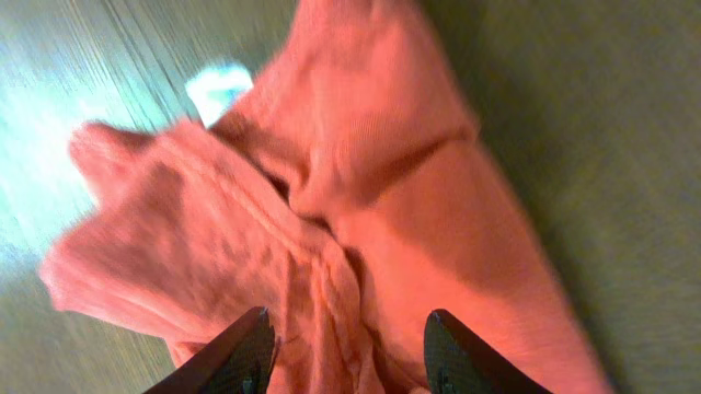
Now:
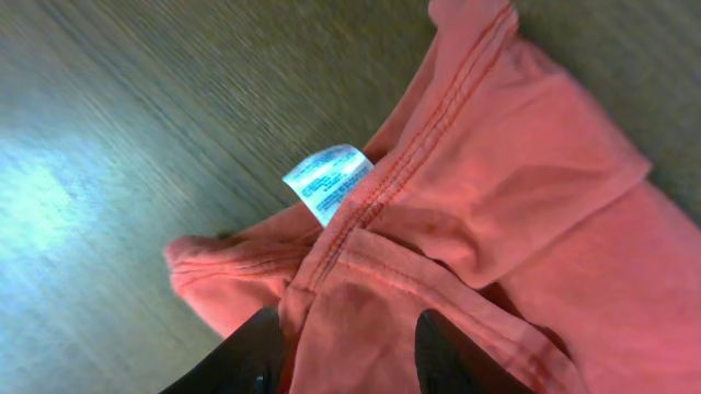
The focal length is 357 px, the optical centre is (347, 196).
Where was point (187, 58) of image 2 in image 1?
out of view
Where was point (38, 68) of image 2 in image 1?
out of view
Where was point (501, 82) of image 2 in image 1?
[344, 15]
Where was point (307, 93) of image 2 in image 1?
[233, 22]
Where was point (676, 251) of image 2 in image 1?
[480, 218]
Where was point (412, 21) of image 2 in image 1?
out of view
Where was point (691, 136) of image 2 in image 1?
[572, 133]
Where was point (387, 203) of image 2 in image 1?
[252, 122]
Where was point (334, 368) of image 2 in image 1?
[160, 251]
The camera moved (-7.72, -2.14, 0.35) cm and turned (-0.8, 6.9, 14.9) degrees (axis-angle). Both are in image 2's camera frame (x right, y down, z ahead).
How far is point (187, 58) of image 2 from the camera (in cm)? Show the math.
Same point in image 1: out of view, so can't triangulate
Depth ≈ 16.2 cm
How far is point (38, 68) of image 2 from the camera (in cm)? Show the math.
Same point in image 1: out of view, so can't triangulate
Depth ≈ 17.0 cm
